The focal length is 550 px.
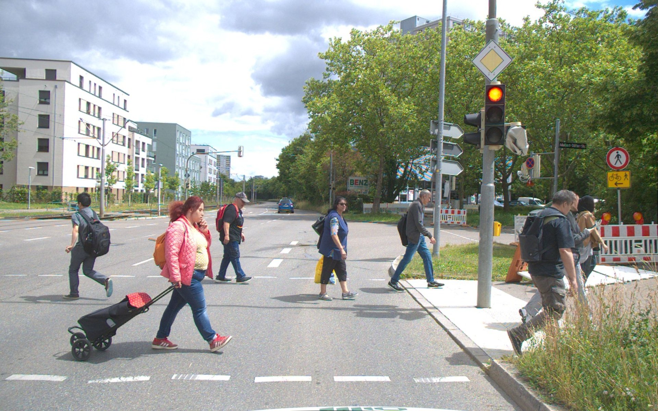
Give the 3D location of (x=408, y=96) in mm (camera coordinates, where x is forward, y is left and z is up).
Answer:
(43976, -5874, 7988)

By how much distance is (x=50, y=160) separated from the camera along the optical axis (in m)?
70.0

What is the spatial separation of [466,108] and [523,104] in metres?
12.4

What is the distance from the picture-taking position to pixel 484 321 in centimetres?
706

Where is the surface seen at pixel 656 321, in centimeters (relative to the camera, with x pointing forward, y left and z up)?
(431, -251, -89)

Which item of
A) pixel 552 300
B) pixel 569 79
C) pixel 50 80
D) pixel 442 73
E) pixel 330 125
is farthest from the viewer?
pixel 50 80

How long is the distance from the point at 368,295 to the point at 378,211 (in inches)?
1472

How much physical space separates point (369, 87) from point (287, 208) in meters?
21.0

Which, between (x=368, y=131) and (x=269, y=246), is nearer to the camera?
(x=269, y=246)

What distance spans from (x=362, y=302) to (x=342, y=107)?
36923 mm

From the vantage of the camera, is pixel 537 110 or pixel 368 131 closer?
pixel 537 110

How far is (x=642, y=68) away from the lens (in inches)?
637

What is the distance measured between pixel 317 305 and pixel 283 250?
811 centimetres

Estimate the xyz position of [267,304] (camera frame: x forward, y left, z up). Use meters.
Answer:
(8.25, 1.00, -1.45)

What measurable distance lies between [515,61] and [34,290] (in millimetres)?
8325

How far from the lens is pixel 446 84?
14007 millimetres

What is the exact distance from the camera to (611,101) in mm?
16026

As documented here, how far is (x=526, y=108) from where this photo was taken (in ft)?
112

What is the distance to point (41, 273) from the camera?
1112 cm

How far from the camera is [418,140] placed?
50.9 metres

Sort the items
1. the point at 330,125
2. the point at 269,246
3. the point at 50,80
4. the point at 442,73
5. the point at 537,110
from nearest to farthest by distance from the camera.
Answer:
the point at 442,73, the point at 269,246, the point at 537,110, the point at 330,125, the point at 50,80

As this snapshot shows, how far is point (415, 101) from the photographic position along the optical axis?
135 feet

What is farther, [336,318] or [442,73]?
[442,73]
